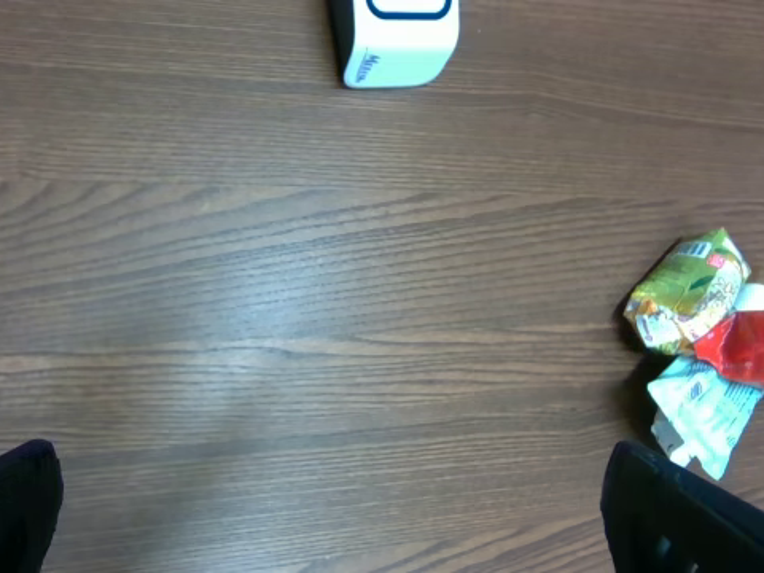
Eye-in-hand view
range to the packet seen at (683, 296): 44.7 centimeters
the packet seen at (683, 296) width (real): 7.4 centimeters
